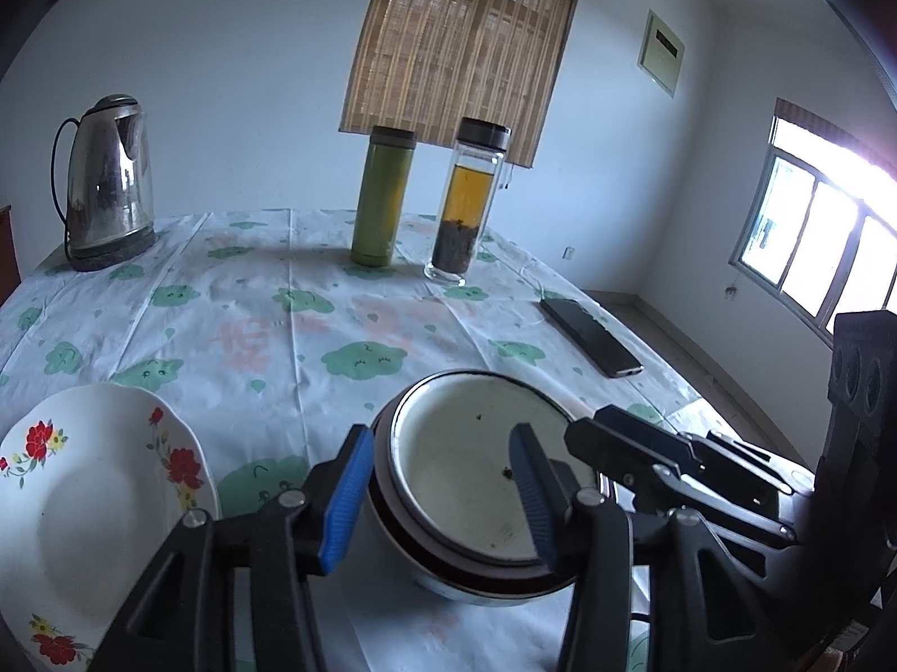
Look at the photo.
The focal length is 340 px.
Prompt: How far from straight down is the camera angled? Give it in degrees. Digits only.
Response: 58

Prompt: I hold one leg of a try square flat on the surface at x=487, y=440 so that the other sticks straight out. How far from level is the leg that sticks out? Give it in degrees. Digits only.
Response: 53

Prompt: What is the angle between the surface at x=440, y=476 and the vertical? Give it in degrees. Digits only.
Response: 71

